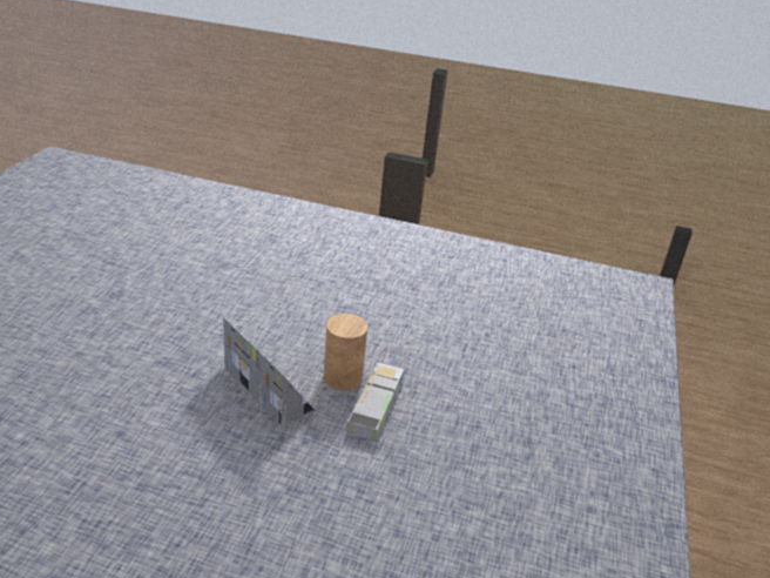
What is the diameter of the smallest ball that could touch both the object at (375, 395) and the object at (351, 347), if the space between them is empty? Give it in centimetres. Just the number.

1.0

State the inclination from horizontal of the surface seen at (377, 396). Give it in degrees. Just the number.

0

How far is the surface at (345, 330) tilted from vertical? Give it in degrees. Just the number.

89

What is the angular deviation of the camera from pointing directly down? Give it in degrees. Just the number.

58

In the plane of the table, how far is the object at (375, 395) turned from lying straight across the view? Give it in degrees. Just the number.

74

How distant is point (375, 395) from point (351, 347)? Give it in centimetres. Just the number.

5.9

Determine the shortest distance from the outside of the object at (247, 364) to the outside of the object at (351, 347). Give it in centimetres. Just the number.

3.6

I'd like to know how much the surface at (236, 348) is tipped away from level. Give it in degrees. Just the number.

90

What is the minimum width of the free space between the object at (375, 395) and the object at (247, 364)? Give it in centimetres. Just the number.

4.2

